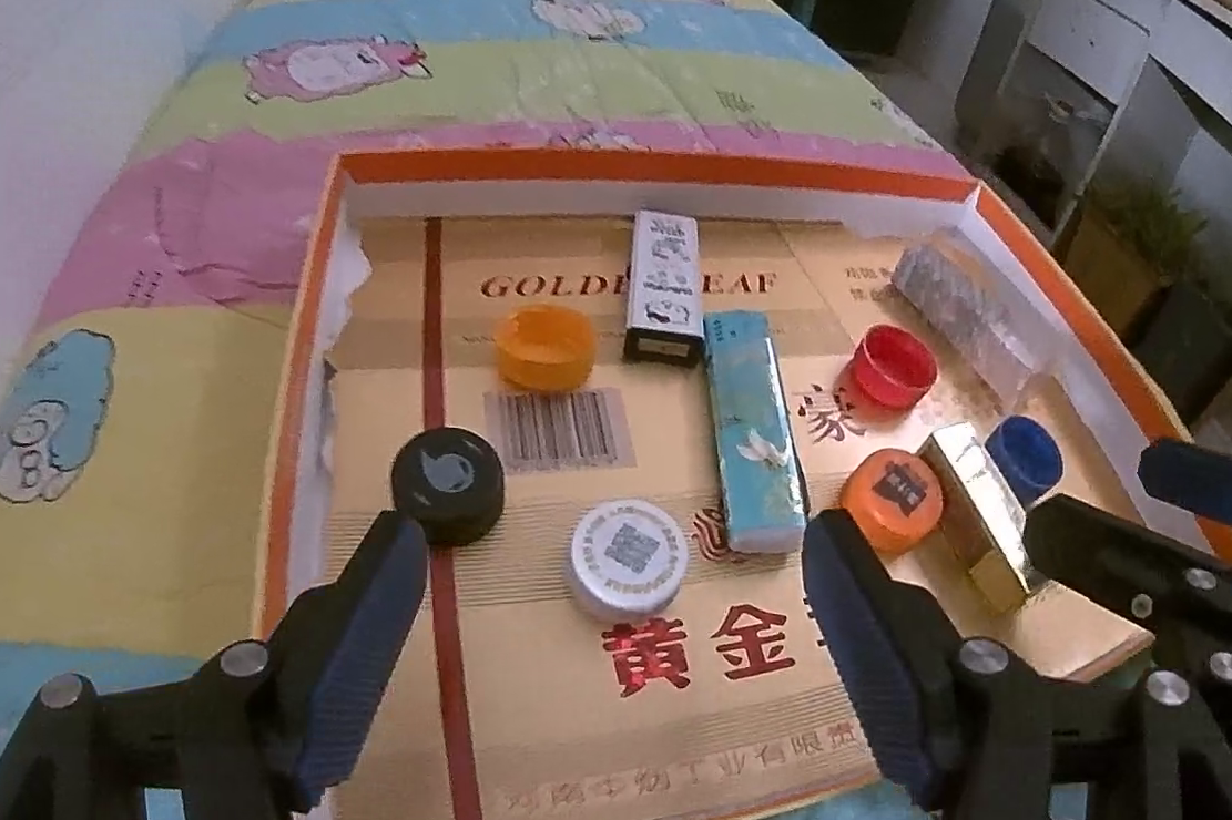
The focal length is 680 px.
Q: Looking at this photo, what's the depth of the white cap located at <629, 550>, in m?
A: 0.158
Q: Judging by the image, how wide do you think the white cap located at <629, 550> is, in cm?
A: 2.8
